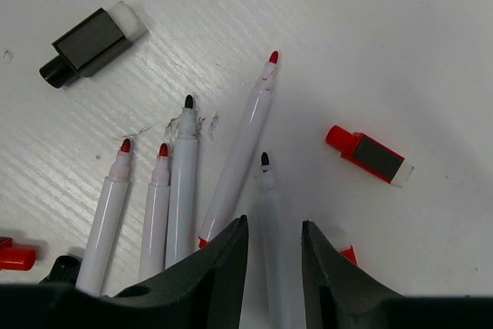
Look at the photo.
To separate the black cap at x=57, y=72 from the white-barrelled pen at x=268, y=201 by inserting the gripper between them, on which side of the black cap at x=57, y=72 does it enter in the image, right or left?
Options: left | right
right

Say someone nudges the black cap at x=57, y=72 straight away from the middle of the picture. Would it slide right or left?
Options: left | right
left

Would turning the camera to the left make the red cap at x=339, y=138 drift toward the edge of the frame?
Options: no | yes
yes

